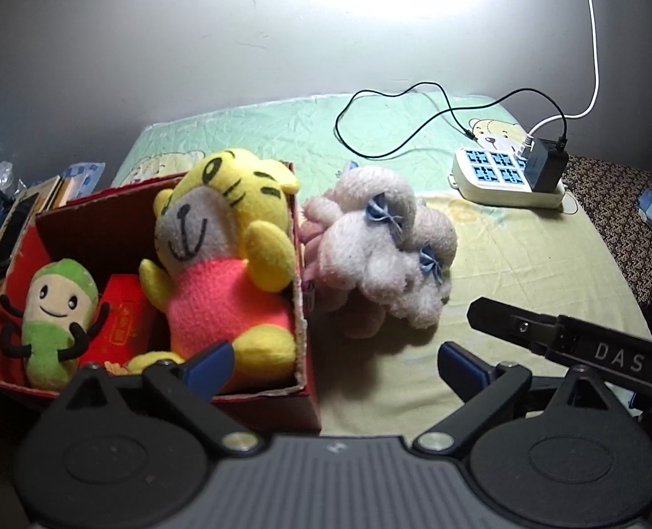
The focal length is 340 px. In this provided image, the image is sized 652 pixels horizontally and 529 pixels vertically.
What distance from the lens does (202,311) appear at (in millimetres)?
194

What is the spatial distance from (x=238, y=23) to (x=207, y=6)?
0.219ft

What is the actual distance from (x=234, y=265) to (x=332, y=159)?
319 millimetres

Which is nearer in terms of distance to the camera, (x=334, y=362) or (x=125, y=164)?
(x=334, y=362)

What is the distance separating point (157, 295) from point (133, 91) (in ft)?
1.75

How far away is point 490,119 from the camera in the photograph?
54.5cm

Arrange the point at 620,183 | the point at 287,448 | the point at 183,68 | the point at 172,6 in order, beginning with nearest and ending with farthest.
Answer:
the point at 287,448 < the point at 172,6 < the point at 183,68 < the point at 620,183

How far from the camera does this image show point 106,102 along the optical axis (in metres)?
0.52

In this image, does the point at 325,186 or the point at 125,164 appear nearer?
the point at 325,186

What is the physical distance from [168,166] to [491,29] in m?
0.66

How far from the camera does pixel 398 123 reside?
0.53 metres

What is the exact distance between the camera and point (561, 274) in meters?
0.34

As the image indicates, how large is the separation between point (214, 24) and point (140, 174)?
294 mm

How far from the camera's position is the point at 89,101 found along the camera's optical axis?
19.73 inches

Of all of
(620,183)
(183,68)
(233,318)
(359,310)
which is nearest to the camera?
(233,318)

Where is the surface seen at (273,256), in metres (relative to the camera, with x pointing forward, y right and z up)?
(0.182, -0.029, 0.005)

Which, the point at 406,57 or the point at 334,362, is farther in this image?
the point at 406,57

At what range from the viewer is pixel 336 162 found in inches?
18.51

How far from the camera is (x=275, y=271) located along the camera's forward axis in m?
0.19

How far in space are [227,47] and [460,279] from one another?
0.54 m

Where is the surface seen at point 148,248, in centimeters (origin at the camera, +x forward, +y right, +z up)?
(31.0, -18.3, 1.7)

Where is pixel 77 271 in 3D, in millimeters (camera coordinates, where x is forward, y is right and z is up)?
(252, -236, -7)

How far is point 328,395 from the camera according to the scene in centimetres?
27.8
